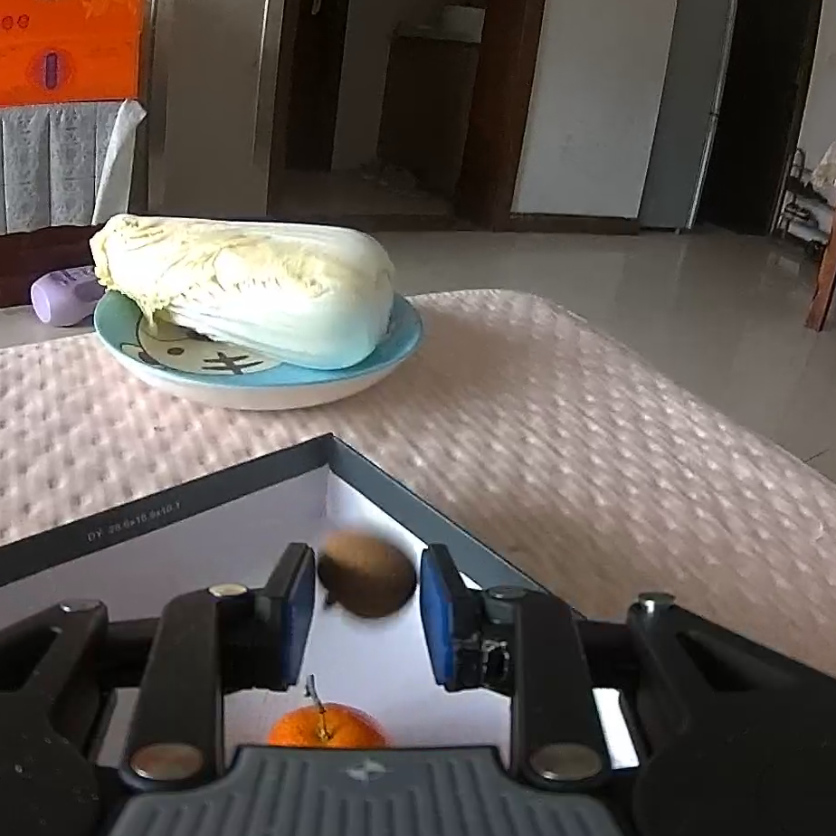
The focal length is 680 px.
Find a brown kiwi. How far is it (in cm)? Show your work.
Pixel: (367, 576)
Opposite edges: (321, 551), (409, 598)
Size in the image = sqrt((409 - 321)^2 + (598 - 551)^2) = 100 px
Actual size ≈ 2.3 cm
Depth = focal length * actual size / size in the image = 680 * 2.3 / 100 = 15.6 cm
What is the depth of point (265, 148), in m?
2.019
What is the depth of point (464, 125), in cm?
281.9
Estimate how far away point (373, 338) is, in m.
0.394
